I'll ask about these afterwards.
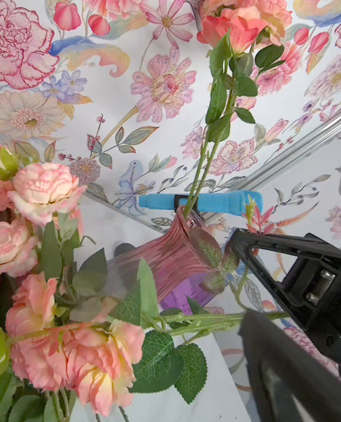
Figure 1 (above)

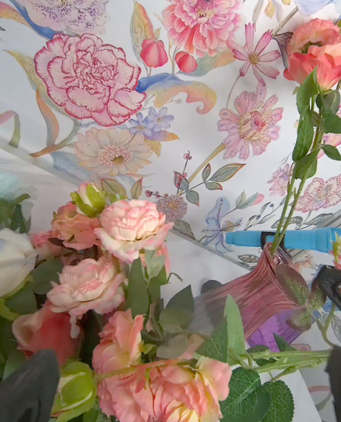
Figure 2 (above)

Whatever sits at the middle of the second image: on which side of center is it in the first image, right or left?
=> left
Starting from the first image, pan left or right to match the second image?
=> left
